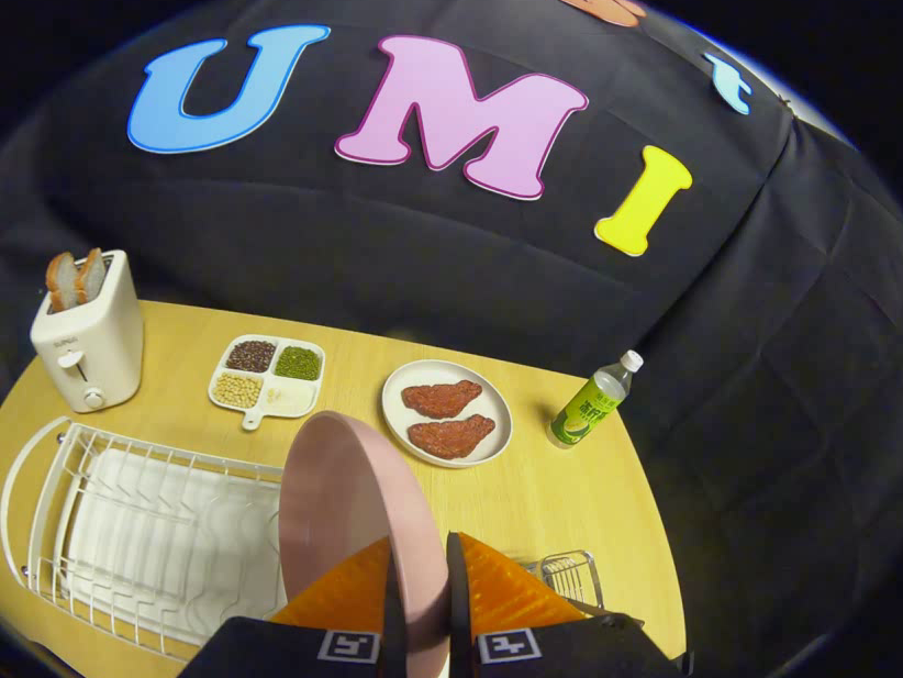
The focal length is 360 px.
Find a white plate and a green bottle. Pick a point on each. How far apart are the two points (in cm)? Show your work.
White plate: at (428, 371), depth ≈ 57.9 cm
Green bottle: at (604, 391), depth ≈ 48.2 cm
Gap across the image ≈ 25.8 cm
Depth gap = 57.9 - 48.2 = 9.7 cm
Total distance = sqrt(gap across the image^2 + depth gap^2) = sqrt(25.8^2 + 9.7^2) = 27.6 cm
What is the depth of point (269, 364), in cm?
48.2
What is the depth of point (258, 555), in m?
0.30
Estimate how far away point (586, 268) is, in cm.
66.2
